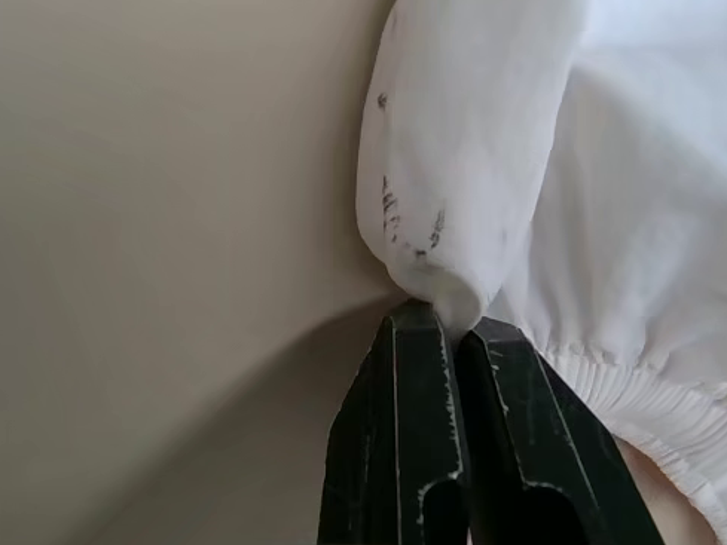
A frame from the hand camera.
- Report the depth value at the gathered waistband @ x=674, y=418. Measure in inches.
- About 4.3 inches
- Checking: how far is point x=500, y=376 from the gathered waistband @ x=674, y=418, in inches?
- About 2.4 inches
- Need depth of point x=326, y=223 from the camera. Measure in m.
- About 0.089 meters
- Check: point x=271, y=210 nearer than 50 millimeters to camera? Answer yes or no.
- No
